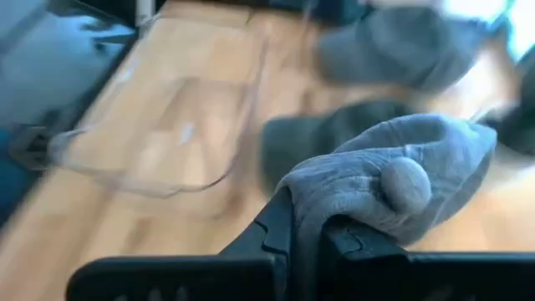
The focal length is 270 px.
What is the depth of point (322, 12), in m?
0.584
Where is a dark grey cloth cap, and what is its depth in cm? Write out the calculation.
Position in the image: (411, 48)
Edges: (320, 38), (477, 54)
Size in pixels = sqrt((477 - 320)^2 + (54 - 38)^2) = 158 px
Real size: about 26.4 cm
Depth = focal length * real size / size in pixels = 270 * 26.4 / 158 = 45.1 cm
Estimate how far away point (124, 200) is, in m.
0.332
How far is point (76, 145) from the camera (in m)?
0.370
